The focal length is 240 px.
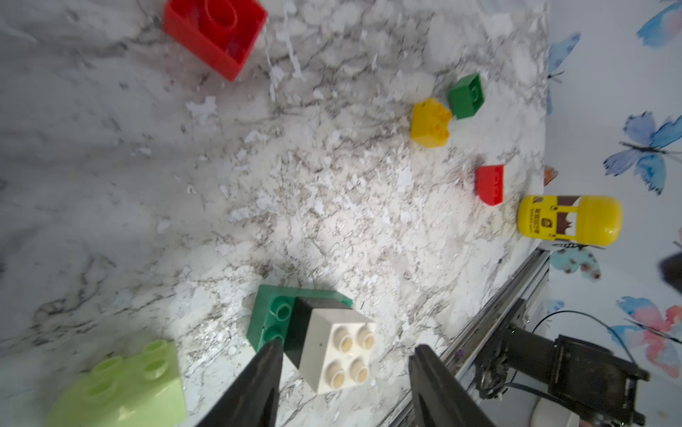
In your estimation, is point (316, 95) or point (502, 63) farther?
point (502, 63)

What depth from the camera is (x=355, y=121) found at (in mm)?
186

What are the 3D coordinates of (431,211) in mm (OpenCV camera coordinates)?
(96, -6, 263)

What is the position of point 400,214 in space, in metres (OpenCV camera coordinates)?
(0.054, -0.003, 0.229)

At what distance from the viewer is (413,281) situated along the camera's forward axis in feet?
0.824

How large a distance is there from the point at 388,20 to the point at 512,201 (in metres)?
0.354

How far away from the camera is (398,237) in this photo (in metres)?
0.229

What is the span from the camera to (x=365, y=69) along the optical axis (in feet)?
0.618

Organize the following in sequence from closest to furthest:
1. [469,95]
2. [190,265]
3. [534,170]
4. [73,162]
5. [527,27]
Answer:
1. [73,162]
2. [190,265]
3. [469,95]
4. [527,27]
5. [534,170]

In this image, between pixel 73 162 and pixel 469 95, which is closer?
pixel 73 162

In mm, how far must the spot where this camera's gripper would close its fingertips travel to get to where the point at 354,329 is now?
30

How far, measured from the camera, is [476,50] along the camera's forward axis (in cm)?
29.5

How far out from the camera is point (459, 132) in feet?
0.935

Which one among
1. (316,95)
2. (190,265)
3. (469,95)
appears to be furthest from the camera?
(469,95)

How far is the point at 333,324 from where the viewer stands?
0.385 ft

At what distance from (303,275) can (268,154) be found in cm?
8.0

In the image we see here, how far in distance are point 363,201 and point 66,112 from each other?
0.541ft

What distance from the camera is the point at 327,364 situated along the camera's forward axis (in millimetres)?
118

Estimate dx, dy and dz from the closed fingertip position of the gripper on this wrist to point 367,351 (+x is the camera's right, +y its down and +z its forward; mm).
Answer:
(12, 18, 36)

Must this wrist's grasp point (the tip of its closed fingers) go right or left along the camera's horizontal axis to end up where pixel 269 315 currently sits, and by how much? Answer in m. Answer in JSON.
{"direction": "left", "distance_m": 0.042}

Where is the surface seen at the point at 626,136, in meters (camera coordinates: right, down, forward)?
(0.537, -0.146, 0.454)

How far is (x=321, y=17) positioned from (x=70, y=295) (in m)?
0.195

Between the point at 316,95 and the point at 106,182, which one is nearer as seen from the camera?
the point at 106,182

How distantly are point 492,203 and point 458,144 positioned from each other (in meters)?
0.087

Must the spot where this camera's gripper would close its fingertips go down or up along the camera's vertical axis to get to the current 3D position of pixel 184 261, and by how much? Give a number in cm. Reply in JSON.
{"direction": "up", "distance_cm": 2.9}

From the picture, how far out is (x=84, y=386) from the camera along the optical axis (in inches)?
3.83

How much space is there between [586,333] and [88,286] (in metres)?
0.886
